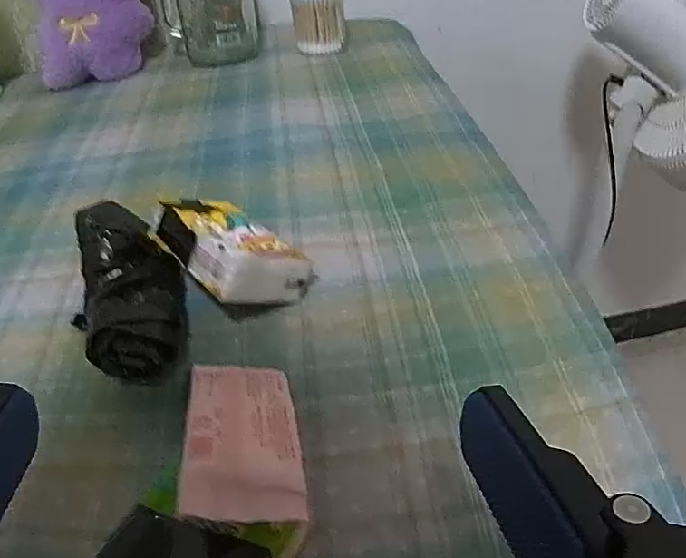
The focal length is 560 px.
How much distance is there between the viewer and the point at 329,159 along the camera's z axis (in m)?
0.378

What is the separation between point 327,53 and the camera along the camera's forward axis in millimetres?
554

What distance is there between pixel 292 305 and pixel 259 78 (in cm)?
32.0

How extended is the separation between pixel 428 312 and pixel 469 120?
0.217 metres

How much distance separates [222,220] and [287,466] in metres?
0.144

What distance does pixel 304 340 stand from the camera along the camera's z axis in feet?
0.839

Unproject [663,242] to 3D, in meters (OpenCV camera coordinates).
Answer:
(0.652, -0.059, 0.992)

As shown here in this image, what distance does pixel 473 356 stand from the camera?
0.243m

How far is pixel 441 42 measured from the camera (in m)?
0.682

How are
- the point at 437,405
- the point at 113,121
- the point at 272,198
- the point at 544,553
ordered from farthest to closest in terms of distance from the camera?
the point at 113,121
the point at 272,198
the point at 437,405
the point at 544,553

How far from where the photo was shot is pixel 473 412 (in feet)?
0.384

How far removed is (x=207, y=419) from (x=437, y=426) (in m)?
0.091

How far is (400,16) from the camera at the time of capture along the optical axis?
654mm

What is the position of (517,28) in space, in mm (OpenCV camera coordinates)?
(249, -329, 679)

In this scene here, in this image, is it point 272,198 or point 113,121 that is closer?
point 272,198

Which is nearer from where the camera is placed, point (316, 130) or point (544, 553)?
point (544, 553)

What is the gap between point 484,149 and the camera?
1.257 ft
